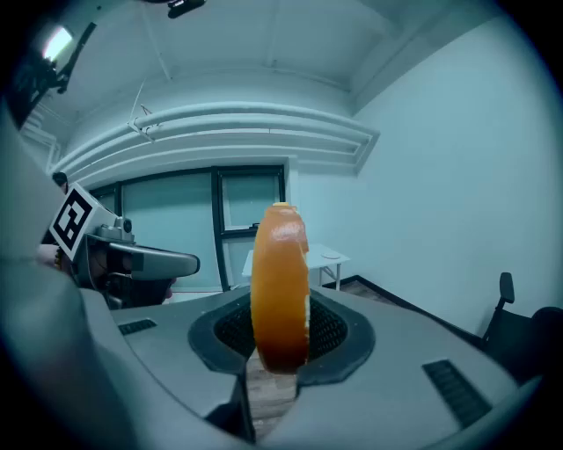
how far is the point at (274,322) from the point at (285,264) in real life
3.4 cm
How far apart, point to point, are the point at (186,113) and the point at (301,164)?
130.0 cm
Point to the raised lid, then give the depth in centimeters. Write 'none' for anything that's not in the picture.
none
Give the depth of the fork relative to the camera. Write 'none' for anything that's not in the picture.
none
